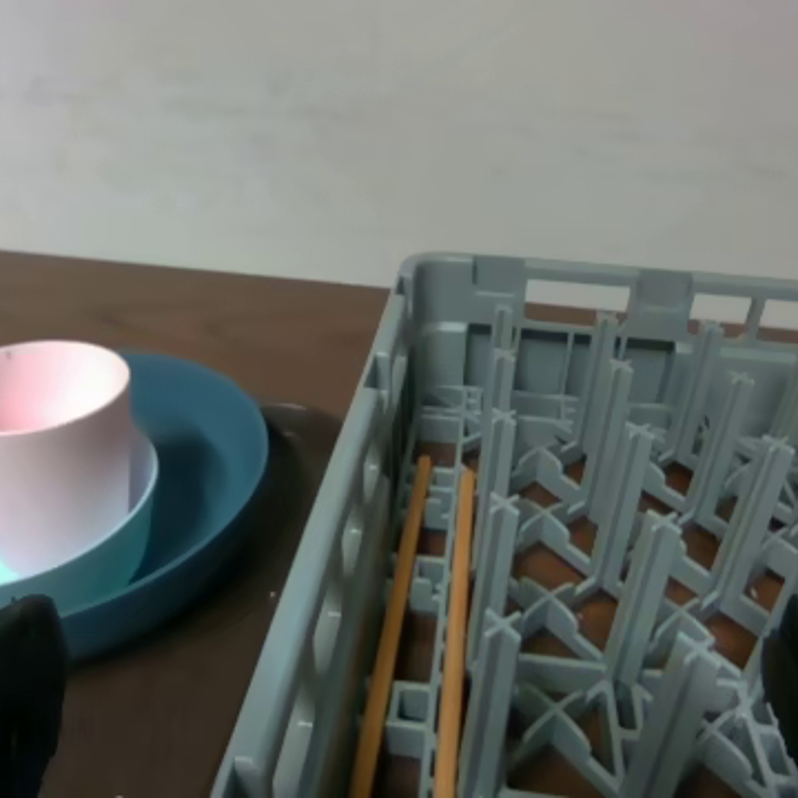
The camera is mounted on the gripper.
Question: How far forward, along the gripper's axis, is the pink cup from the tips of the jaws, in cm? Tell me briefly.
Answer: Roughly 21.0 centimeters ahead of the tips.

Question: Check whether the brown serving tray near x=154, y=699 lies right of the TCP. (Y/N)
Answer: N.

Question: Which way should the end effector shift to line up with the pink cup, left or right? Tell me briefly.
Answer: Hmm, left.

